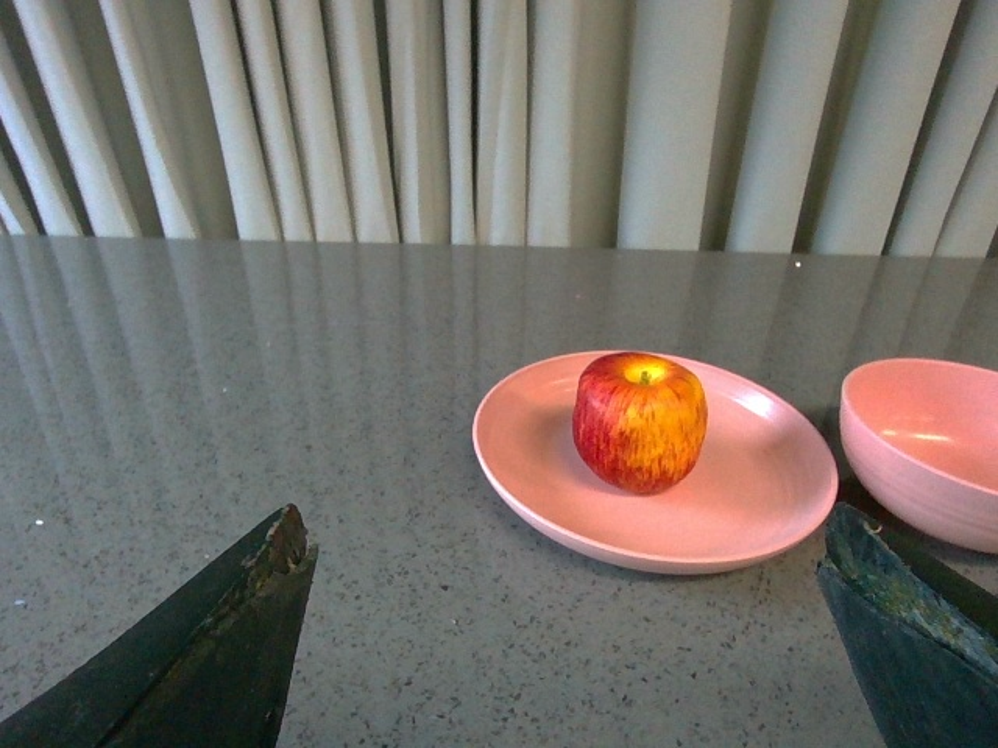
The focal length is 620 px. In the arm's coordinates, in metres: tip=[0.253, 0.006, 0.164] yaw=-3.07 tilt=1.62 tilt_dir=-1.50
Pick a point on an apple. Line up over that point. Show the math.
Apple: at (640, 423)
Where the gripper would land: below the picture
Error right in the picture ≈ 0.062 m
Error up in the picture ≈ 0.173 m
Picture right, in the arm's axes = (cos(yaw), sin(yaw)) = (cos(-3.07), sin(-3.07)) = (-0.997, -0.072)
Picture up, in the arm's axes = (-sin(yaw), cos(yaw)) = (0.072, -0.997)
Move = error right × picture right + error up × picture up = 0.062 × (-0.997, -0.072) + 0.173 × (0.072, -0.997) = (-0.049, -0.177) m
Target = tip + move = (0.253, 0.006) + (-0.049, -0.177) = (0.204, -0.171) m
Length of the move = √((-0.049)² + (-0.177)²) = 0.184 m
Lined up already (within 0.02 m)? 0.184 ≥ 0.02, so no
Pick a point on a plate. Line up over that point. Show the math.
Plate: at (749, 491)
Where the gripper would land: below the picture
Error right in the picture ≈ 0.131 m
Error up in the picture ≈ 0.188 m
Picture right, in the arm's axes = (cos(yaw), sin(yaw)) = (cos(-3.07), sin(-3.07)) = (-0.997, -0.072)
Picture up, in the arm's axes = (-sin(yaw), cos(yaw)) = (0.072, -0.997)
Move = error right × picture right + error up × picture up = 0.131 × (-0.997, -0.072) + 0.188 × (0.072, -0.997) = (-0.117, -0.197) m
Target = tip + move = (0.253, 0.006) + (-0.117, -0.197) = (0.136, -0.191) m
Length of the move = √((-0.117)² + (-0.197)²) = 0.229 m
Lined up already (within 0.02 m)? 0.229 ≥ 0.02, so no
